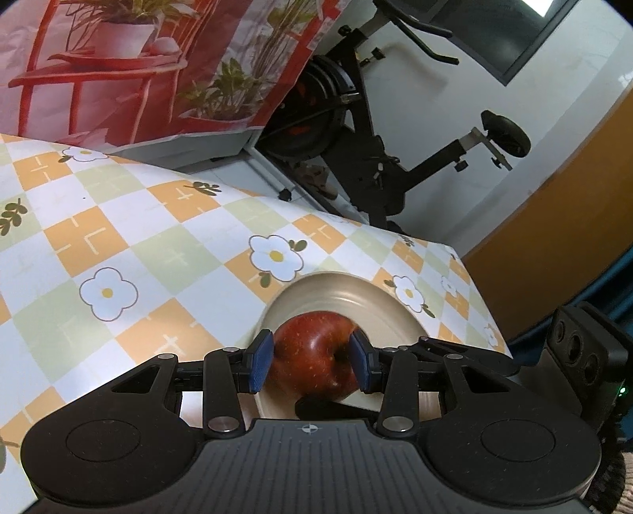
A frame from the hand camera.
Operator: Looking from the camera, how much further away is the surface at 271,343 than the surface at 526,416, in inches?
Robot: 3.4 inches
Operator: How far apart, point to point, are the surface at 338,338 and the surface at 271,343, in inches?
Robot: 1.4 inches
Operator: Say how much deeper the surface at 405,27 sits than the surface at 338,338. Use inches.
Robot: 29.2 inches
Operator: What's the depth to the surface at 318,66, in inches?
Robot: 38.7 inches
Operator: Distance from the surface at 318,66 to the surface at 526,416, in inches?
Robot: 49.4 inches
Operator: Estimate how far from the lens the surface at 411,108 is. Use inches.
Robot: 44.6 inches
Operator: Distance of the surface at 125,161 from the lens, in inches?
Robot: 10.0 inches
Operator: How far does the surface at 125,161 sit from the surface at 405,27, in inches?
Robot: 49.7 inches
